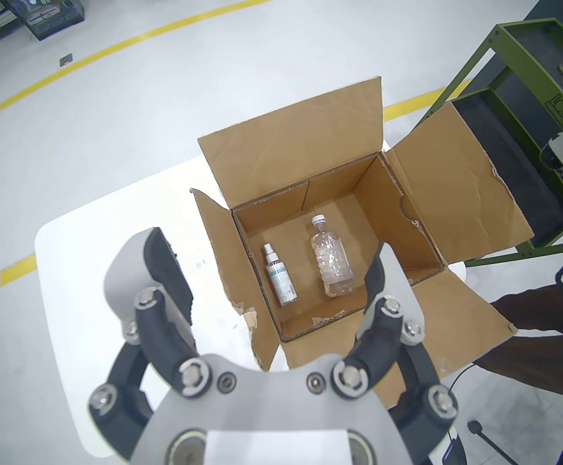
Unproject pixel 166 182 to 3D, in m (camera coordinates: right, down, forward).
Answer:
(-0.292, -0.141, 0.560)

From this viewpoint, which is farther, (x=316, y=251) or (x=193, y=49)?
(x=193, y=49)

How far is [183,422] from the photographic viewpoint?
5.0cm

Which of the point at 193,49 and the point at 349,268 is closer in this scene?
the point at 349,268

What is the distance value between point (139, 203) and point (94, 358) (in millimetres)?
387

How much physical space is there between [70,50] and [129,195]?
2.105 m

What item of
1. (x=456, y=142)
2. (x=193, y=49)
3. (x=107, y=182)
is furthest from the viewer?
(x=193, y=49)

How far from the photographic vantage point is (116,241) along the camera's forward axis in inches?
20.59

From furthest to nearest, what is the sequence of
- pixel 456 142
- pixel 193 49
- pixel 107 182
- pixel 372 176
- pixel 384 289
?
pixel 193 49
pixel 107 182
pixel 372 176
pixel 456 142
pixel 384 289

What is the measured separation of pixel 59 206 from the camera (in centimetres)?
118.6

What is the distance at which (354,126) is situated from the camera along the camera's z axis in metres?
0.354

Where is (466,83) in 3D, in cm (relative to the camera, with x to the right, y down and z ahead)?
(133.1, -104.2, 131.5)

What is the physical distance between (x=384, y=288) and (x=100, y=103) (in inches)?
78.85

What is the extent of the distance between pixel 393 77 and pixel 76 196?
2.212 m

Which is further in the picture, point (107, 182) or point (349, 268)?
point (107, 182)

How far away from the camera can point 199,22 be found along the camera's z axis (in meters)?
1.523

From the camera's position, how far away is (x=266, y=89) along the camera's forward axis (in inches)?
53.78

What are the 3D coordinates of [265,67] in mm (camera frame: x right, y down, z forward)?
(-62, -1156, 1410)

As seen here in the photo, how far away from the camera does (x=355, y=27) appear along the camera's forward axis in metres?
1.509

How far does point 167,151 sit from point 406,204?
1335 mm

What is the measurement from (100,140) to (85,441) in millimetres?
1551

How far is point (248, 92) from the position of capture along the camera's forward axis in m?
1.362

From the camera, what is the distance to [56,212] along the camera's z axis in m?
1.176
